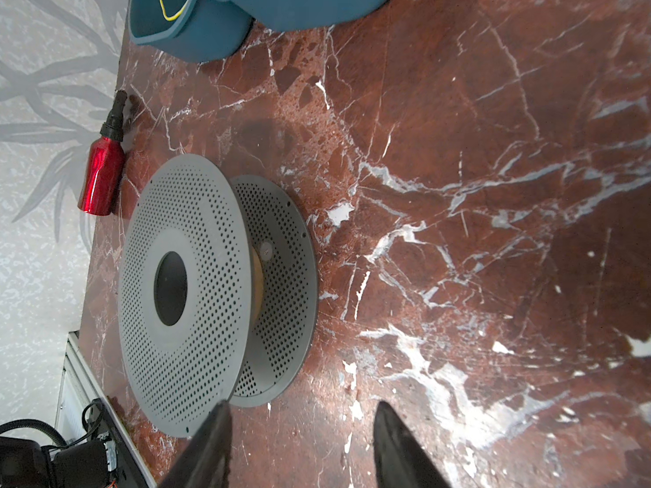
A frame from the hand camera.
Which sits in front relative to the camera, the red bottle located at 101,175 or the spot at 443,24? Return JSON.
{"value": "spot at 443,24"}
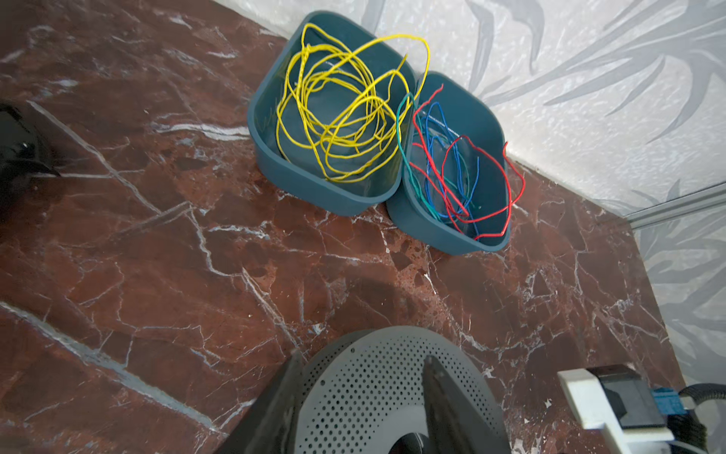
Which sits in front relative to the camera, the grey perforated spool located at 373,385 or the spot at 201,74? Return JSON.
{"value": "grey perforated spool located at 373,385"}
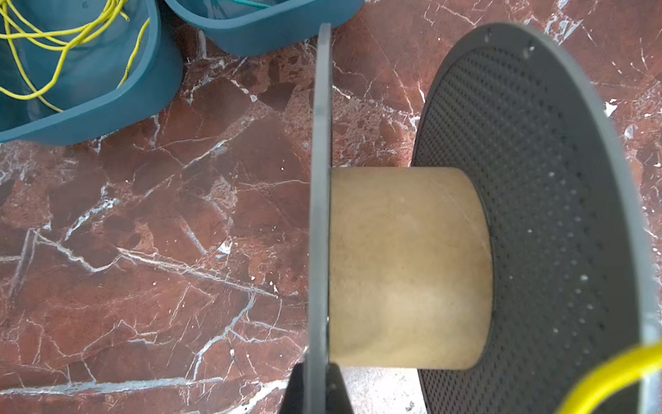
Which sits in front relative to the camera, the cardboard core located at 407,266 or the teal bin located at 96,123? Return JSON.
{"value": "cardboard core"}
